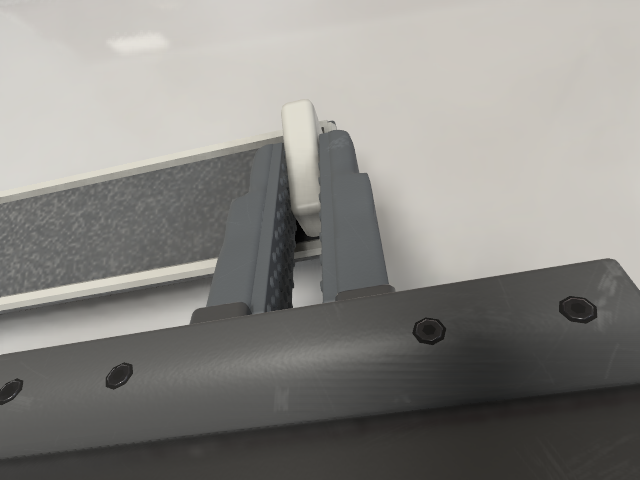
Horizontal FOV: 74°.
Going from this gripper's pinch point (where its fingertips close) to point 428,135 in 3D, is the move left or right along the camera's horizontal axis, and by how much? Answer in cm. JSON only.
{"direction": "right", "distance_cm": 6.0}

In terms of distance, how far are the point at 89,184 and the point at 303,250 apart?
10.3cm

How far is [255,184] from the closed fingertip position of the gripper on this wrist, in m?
0.029

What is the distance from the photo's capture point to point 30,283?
173 millimetres

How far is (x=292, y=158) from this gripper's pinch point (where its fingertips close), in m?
0.013

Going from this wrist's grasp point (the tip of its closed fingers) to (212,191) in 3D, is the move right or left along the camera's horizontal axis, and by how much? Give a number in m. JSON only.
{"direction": "left", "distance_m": 0.039}

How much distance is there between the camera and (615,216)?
187mm

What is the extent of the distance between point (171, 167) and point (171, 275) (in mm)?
49

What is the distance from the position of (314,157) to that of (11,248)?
140 mm

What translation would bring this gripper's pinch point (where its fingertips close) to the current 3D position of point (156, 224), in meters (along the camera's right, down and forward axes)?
(-0.062, 0.022, 0.019)

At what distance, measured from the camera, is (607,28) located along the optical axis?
0.719 ft

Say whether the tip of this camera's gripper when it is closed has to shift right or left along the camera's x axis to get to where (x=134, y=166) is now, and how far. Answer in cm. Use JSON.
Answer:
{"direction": "left", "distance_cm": 7.4}

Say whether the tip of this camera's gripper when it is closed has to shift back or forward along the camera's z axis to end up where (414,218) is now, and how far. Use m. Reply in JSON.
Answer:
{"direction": "forward", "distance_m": 0.053}

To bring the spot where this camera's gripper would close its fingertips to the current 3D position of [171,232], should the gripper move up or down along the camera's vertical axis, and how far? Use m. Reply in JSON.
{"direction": "down", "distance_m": 0.025}

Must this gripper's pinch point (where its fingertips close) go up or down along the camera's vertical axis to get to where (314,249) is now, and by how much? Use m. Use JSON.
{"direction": "down", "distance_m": 0.031}

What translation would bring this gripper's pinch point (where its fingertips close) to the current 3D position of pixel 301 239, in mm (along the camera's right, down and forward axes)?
(-2, 28, 5)

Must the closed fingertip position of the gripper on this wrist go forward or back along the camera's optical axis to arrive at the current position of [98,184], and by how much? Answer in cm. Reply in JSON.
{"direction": "forward", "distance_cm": 3.2}

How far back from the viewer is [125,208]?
177mm

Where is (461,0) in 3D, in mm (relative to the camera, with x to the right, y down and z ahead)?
(81, -137, 243)

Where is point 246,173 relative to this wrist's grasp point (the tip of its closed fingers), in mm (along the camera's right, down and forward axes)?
(-25, 1, 19)
